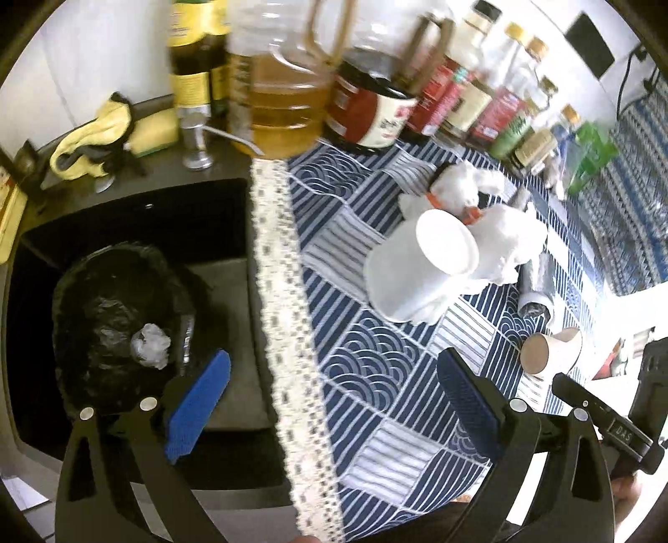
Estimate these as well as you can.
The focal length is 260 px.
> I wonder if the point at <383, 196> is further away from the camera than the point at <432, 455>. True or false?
True
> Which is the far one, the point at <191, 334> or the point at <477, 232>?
The point at <191, 334>
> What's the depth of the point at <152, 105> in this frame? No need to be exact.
9 inches
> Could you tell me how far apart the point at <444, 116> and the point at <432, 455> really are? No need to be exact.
16 inches
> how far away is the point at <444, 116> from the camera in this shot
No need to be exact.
11 inches
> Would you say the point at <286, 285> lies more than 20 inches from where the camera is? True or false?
False
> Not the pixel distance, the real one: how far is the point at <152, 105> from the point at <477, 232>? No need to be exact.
17 inches
